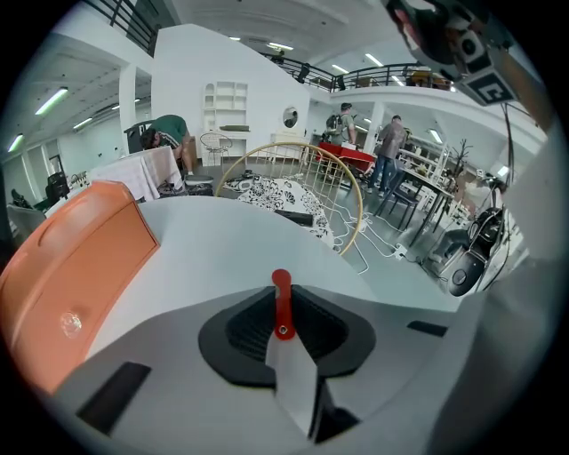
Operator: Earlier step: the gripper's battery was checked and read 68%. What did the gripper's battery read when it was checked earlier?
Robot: 68%
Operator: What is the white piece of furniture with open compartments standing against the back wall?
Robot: A shelving unit
Operator: point (334, 127) or point (309, 244) nearer to camera
Use a full sentence.
Robot: Of point (334, 127) and point (309, 244), the one in front from the camera's view is point (309, 244).
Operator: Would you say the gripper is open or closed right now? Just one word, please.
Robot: Closed
Operator: Along the viewing direction, how far away is the spot at (280, 297)? Use a full sentence.
Robot: Relative to the camera, the spot at (280, 297) sits at a depth of 0.10 m.
Operator: Camera distance of point (370, 234)? Tell me briefly.
Robot: The distance from the camera to point (370, 234) is 1.34 m.
Operator: Checking: how far is point (337, 131) from my camera right now? Tell me briefly.
Robot: The distance from the camera to point (337, 131) is 2.15 m.
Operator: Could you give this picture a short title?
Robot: Robot gripper in a busy workshop
